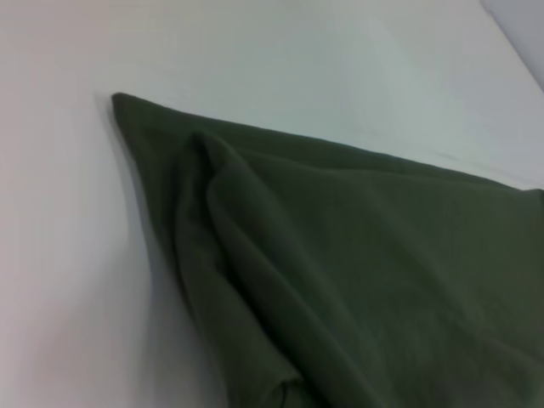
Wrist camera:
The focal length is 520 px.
camera-to-spot at (x=115, y=55) distance (cm) = 31.0
deeper of the spot at (x=469, y=144) and the spot at (x=522, y=103) = spot at (x=522, y=103)
the spot at (x=191, y=302) depth (from camera) (cm) = 24.5
depth at the spot at (x=208, y=57) (cm) = 36.5
Distance (the spot at (x=85, y=184), the spot at (x=469, y=144)) (cm) = 43.8
the spot at (x=107, y=142) depth from viewpoint (cm) = 27.1
estimated 3D distance, the spot at (x=107, y=142) to the spot at (x=522, y=103) (cm) = 69.2
